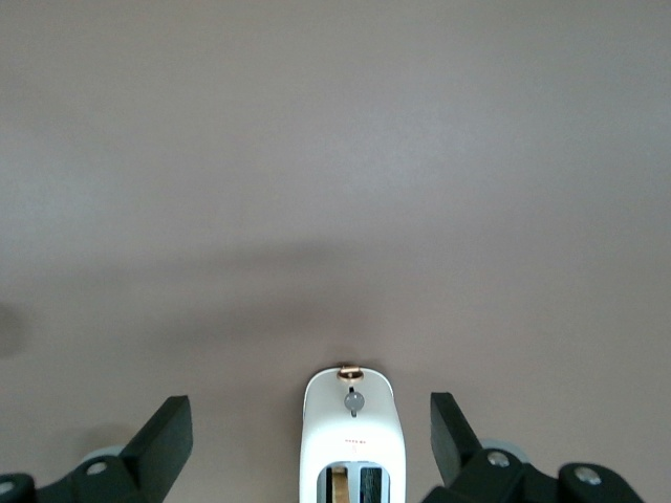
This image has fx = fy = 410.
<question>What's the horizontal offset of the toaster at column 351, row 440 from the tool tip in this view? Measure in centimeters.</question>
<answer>Right: 3.0cm.</answer>
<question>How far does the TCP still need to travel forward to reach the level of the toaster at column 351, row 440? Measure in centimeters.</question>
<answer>30.1cm.</answer>
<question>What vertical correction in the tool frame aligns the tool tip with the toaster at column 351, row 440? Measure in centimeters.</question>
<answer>Down: 20.2cm.</answer>
